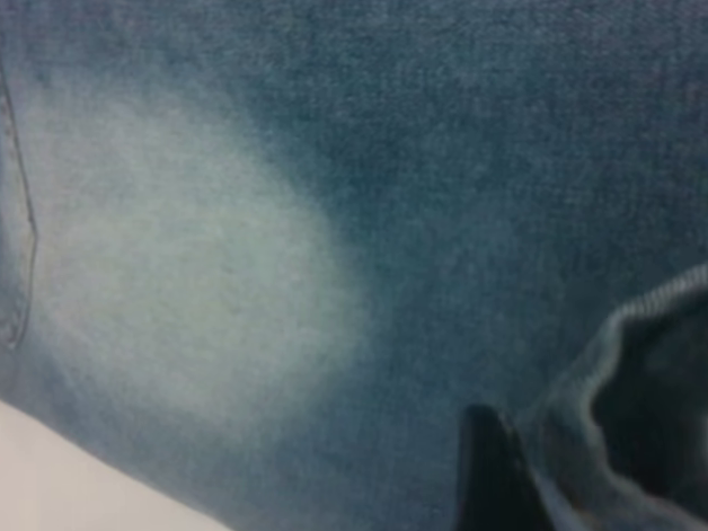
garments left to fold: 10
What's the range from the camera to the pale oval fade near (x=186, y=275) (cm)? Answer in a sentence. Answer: The pale oval fade near (x=186, y=275) appears at a camera distance of 20.3 centimeters.
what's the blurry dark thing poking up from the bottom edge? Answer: looks like a gripper fingertip
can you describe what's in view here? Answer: it's a close-up of blue denim filling most of the frame, with a big pale faded patch on the left and a line of stitching at the far left edge. a folded, ridged edge opens onto a dark gap at the lower right, next to a blurry dark shape at the bottom. a bit of white surface shows in the lower left corner.
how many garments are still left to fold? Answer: there are 10 garments left to fold.
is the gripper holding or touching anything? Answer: seems to be touching the fabric, by its folded edge
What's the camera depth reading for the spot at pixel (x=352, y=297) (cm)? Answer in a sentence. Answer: The z-distance from the camera to the spot at pixel (x=352, y=297) is 17.7 centimeters.
